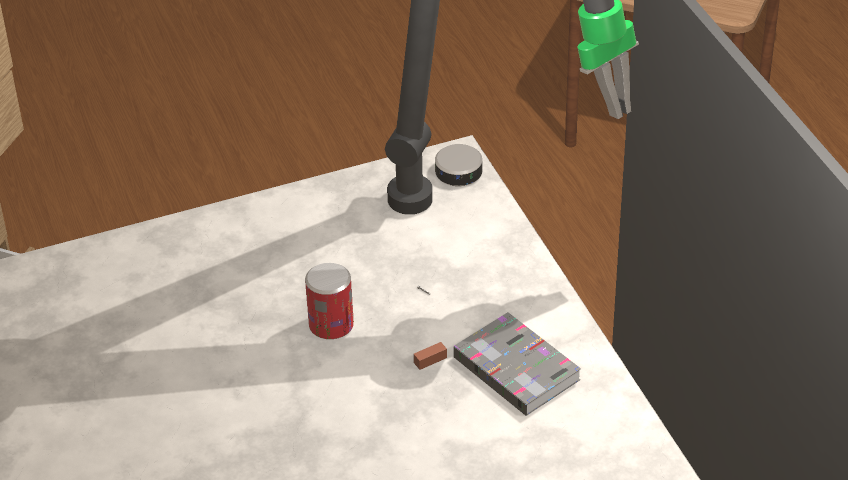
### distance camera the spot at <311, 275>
~3.09 m

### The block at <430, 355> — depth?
~3.07 m

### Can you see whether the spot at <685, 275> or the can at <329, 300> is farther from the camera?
the spot at <685, 275>

